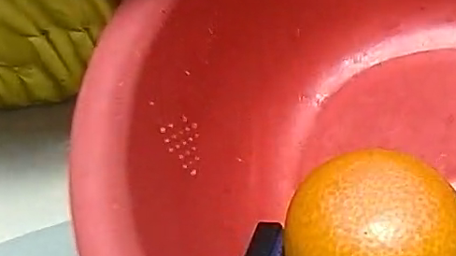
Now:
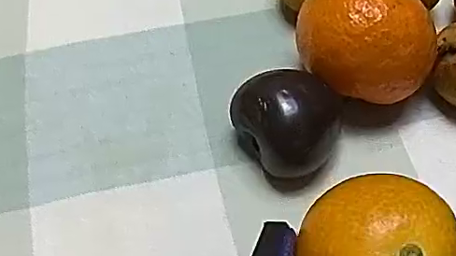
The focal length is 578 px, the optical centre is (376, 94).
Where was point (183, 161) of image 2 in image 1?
out of view
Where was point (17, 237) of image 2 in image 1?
out of view
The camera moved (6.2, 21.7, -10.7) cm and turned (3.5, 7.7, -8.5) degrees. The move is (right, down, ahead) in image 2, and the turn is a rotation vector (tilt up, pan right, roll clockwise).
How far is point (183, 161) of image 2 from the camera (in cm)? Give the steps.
Match in image 1: out of view, so can't triangulate
Depth by eye ~ 15.0 cm
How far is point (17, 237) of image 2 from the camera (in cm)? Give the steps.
Match in image 1: out of view, so can't triangulate
Depth by eye ~ 12.6 cm
